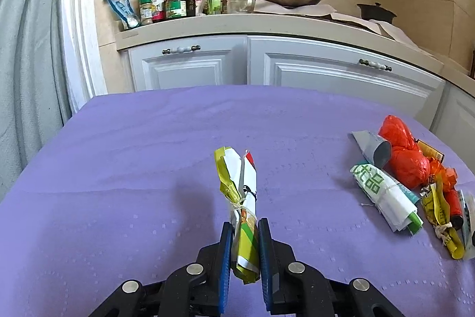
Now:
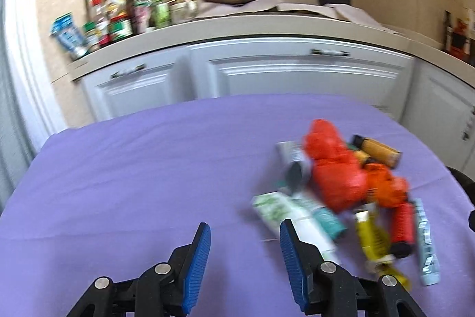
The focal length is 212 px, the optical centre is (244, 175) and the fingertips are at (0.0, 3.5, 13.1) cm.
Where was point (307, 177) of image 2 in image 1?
[390, 156]
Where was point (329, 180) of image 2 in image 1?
[405, 162]
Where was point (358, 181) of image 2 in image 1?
[425, 165]
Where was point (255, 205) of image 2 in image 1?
[356, 173]
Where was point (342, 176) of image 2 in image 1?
[415, 159]
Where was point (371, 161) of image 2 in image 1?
[427, 156]
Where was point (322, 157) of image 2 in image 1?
[397, 144]
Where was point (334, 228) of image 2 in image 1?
[413, 197]
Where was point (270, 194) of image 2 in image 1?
[365, 165]
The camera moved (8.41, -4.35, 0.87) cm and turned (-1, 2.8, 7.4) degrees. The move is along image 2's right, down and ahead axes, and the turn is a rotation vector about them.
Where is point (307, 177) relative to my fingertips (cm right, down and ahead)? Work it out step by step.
In image 1: (390, 156)
Lens distortion: too large to triangulate
Depth by eye ≈ 18.1 cm
Right of the camera = (x − centre x) × depth ÷ focal length = (307 − 244) × 18.1 ÷ 212 = 5.4 cm
Down from the camera = (y − centre y) × depth ÷ focal length = (177 − 175) × 18.1 ÷ 212 = 0.2 cm
Offset = (right, down, depth) − fingertips = (5.4, 0.2, 18.1) − (0.0, 3.5, 13.1) = (5.4, -3.3, 5.0) cm
Would closing now pinch that exact spot? no
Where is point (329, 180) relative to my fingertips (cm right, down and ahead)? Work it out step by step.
In image 1: (405, 162)
Lens distortion: too large to triangulate
Depth by eye ≈ 17.6 cm
Right of the camera ≈ 7.5 cm
Down from the camera ≈ 0.4 cm
Offset = (right, down, depth) − fingertips = (7.5, 0.4, 17.6) − (0.0, 3.5, 13.1) = (7.5, -3.1, 4.5) cm
Would closing now pinch that exact spot? no
